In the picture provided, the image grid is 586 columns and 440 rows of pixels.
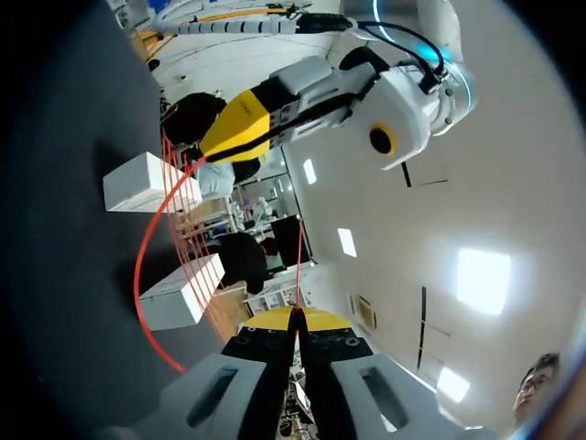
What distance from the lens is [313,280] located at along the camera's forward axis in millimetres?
5033

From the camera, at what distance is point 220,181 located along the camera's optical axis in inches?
50.56

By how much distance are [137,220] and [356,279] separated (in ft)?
13.87

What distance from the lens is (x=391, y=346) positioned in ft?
9.78

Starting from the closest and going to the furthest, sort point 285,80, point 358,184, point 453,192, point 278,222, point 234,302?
1. point 285,80
2. point 453,192
3. point 278,222
4. point 358,184
5. point 234,302

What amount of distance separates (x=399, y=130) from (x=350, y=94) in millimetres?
47

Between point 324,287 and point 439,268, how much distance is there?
3702 millimetres

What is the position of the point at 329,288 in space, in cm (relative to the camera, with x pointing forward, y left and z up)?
(507.6, -85.4, -176.3)

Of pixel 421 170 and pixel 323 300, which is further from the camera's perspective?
pixel 323 300

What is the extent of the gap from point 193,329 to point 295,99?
1.703 ft

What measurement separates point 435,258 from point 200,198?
2218 mm

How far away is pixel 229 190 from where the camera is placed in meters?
1.35

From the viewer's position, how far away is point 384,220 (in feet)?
8.46

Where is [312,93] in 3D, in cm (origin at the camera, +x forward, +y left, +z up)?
(9.9, -0.9, 8.0)

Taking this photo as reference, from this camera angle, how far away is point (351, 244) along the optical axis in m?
3.87

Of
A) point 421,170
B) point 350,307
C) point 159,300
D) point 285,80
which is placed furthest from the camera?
point 350,307

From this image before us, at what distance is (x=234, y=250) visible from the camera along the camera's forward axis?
1432 millimetres

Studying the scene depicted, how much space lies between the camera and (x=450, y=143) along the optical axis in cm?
117.8

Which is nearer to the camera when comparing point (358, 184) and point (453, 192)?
point (453, 192)

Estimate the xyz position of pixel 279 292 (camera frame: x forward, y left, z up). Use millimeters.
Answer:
(4669, 467, -1737)

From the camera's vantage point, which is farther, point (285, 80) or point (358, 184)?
point (358, 184)

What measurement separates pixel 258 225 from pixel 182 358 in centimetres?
286.0

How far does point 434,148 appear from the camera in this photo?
1.38 metres
